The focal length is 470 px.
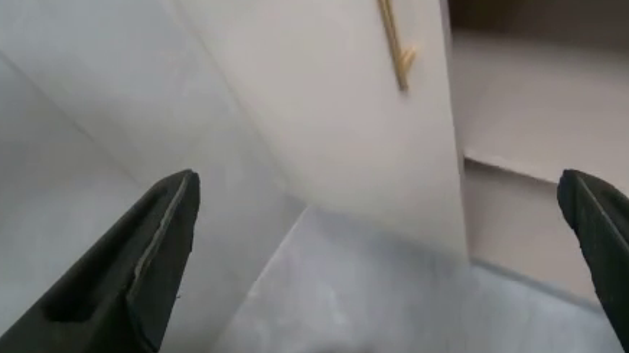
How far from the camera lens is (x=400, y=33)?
1.510 feet

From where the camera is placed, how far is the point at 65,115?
625 millimetres

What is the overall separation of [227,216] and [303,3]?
0.518 m

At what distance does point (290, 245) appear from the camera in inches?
43.29

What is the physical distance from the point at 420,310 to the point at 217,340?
17.65 inches

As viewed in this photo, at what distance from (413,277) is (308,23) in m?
0.613

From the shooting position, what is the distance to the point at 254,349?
0.996m

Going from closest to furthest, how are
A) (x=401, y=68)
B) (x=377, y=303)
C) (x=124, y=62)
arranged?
(x=401, y=68), (x=124, y=62), (x=377, y=303)

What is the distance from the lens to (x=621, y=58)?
1.805 feet

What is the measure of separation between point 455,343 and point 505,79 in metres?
0.523

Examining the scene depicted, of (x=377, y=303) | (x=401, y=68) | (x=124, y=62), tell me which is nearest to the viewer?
(x=401, y=68)

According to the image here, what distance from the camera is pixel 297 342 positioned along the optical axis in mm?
972

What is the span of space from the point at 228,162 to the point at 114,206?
219mm

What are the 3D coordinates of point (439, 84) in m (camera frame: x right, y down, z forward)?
(0.129, -0.096, 0.483)

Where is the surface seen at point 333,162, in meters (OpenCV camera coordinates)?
(0.033, -0.023, 0.782)

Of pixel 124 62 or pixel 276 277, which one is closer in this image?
pixel 124 62

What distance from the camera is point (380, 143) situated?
2.115 feet

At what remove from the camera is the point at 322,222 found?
1.105 meters

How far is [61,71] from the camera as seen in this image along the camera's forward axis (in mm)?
587

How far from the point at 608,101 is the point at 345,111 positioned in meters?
0.318

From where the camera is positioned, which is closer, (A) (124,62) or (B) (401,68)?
(B) (401,68)

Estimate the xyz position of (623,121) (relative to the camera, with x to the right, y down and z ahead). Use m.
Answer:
(0.343, -0.061, 0.500)

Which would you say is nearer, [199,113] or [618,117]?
[618,117]
